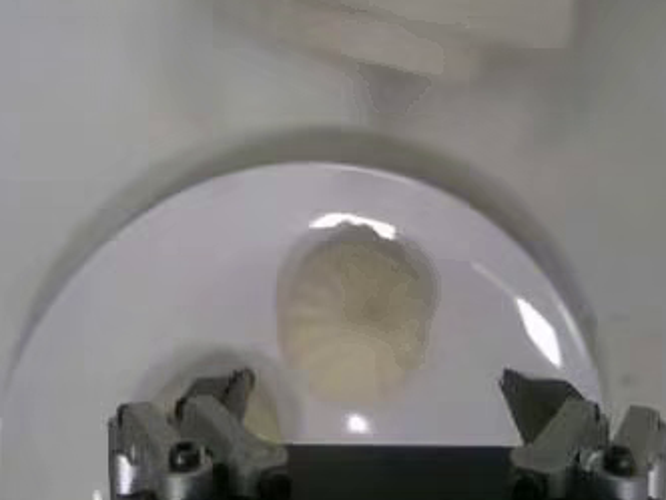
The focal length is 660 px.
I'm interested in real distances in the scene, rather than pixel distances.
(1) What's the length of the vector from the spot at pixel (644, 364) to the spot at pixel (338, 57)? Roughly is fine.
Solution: about 9 in
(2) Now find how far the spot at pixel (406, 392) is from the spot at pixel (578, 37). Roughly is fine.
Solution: about 9 in
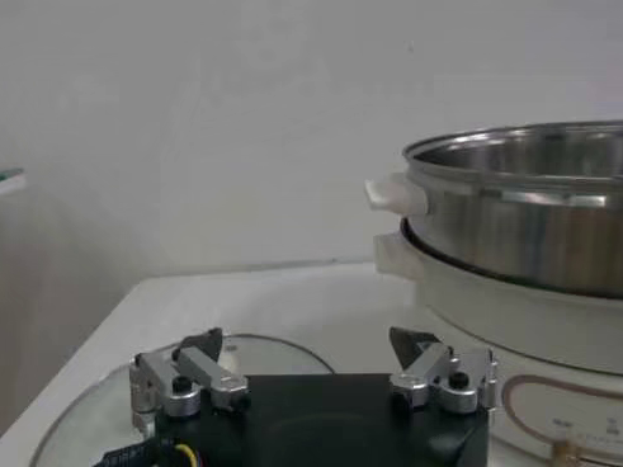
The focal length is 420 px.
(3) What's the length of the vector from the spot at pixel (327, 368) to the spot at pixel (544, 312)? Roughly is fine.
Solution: about 9 in
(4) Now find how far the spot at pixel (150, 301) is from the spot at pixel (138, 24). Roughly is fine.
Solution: about 16 in
